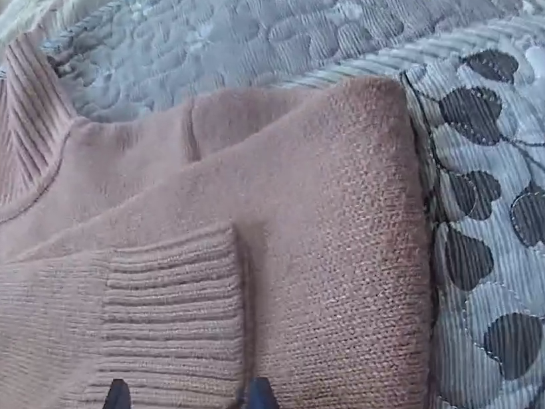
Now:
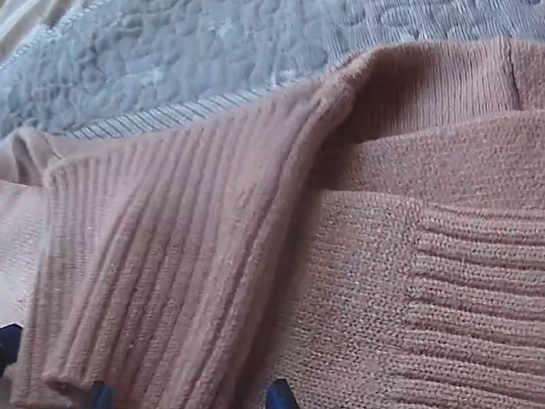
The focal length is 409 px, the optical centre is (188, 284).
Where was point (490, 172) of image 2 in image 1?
[169, 224]
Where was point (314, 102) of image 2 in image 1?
[53, 201]
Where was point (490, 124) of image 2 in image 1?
[170, 181]
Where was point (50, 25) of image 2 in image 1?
out of view
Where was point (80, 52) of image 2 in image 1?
out of view
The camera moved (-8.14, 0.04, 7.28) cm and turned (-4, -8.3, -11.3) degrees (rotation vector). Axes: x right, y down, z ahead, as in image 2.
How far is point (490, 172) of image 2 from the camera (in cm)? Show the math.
In image 1: (169, 224)
Lens distortion: too large to triangulate
Depth by eye ≈ 11.1 cm
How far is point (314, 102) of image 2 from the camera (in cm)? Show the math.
In image 1: (53, 201)
Lens distortion: too large to triangulate
Depth by eye ≈ 14.5 cm
